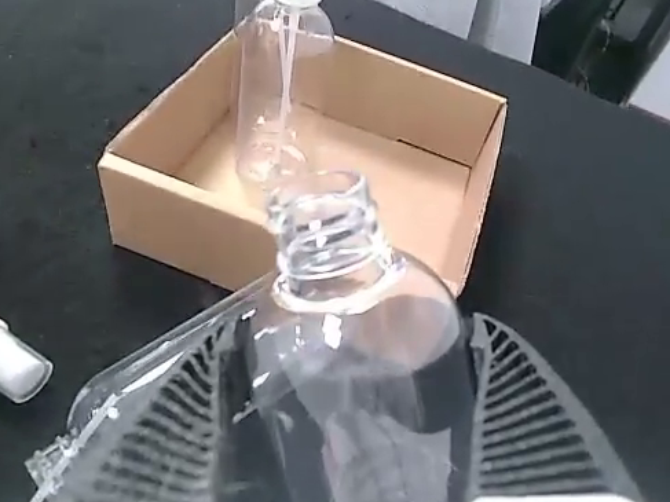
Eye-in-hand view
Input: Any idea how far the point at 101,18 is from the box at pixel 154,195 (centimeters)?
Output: 19.0 cm
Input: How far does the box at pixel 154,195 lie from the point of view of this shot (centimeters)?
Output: 26.2 cm
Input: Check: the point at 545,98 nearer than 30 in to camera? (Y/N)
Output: Y
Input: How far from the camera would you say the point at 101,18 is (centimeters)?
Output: 38.9 cm
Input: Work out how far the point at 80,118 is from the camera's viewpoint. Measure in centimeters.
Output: 33.4 cm
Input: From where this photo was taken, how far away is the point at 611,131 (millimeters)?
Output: 391 mm
